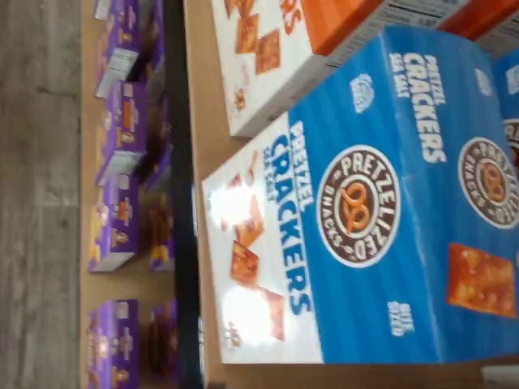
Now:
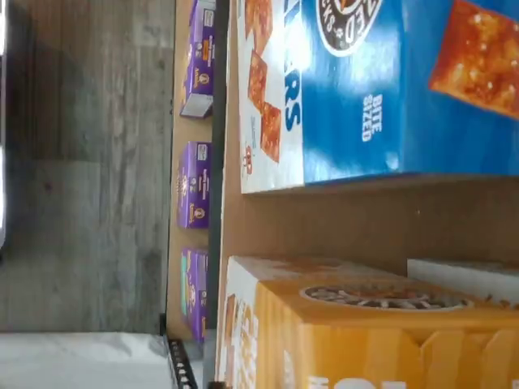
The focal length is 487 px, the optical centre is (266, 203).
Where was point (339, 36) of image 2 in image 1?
[349, 252]
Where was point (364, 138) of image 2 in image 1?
[395, 333]
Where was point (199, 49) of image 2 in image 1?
[116, 211]
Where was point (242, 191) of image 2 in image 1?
[224, 361]
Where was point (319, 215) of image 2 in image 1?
[290, 374]
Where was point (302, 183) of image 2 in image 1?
[320, 361]
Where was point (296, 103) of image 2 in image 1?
[304, 294]
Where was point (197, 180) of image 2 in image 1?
[119, 340]
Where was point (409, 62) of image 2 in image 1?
[430, 285]
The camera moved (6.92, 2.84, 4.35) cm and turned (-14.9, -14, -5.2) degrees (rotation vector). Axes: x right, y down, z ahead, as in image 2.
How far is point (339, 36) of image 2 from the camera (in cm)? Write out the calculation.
In image 1: (349, 252)
Lens distortion: small
Without the rotation = (349, 252) rotated by (14.9, 14, 5.2) degrees = (482, 137)
Shift in x = 482 - 339 = 143 px
Pixels from centre = 482 - 266 = 216 px
Depth = (focal length * move right - pixels from centre * move ahead) / shift = (487 * 6.92 - 216 * 4.35) / 143 = (3370.04 - 939.6) / 143 = 2430.44 / 143 = 17.0 cm
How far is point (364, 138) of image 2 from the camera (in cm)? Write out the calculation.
In image 1: (395, 333)
Lens distortion: small
Without the rotation = (395, 333) rotated by (14.9, 14, 5.2) degrees = (518, 226)
Shift in x = 518 - 364 = 154 px
Pixels from centre = 518 - 266 = 252 px
Depth = (focal length * move right - pixels from centre * move ahead) / shift = (487 * 6.92 - 252 * 4.35) / 154 = (3370.04 - 1096.2) / 154 = 2273.84 / 154 = 14.8 cm
